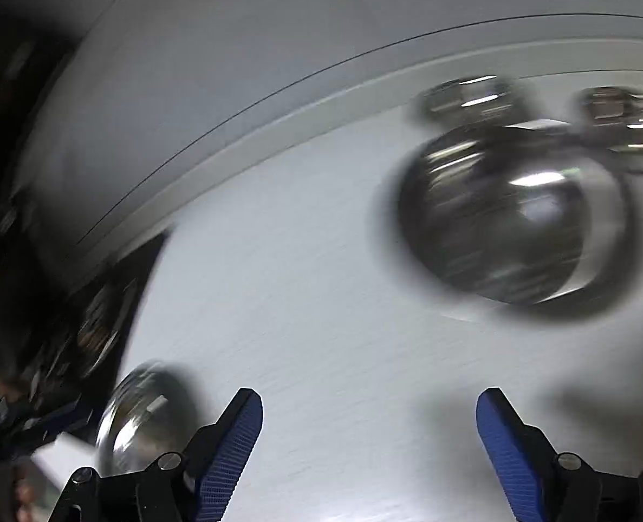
**What's the camera depth reading for the point at (433,472)? Tell me briefly.**
Close to 0.138 metres.

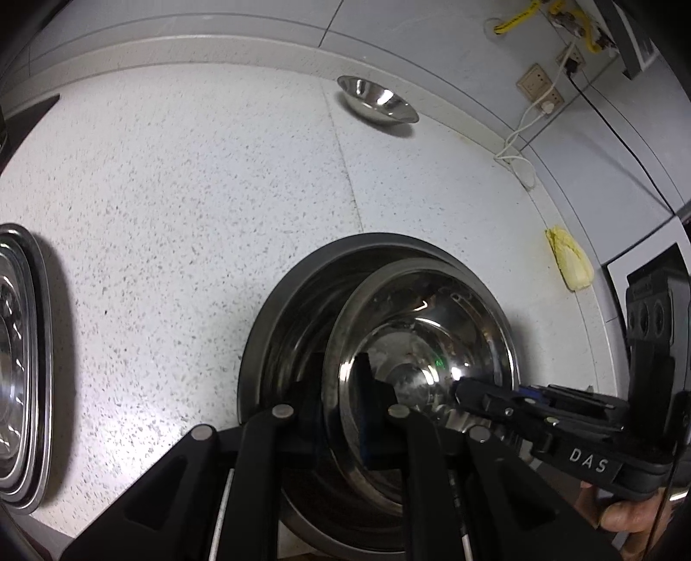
**What's the camera depth reading for the point at (372,131)? Tell me briefly.**
Close to 0.296 metres.

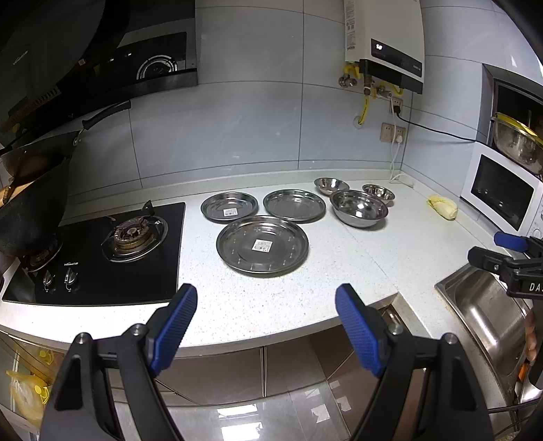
**What's the camera depth reading for the point at (274,140)? Tell me briefly.**
Close to 0.712 metres.

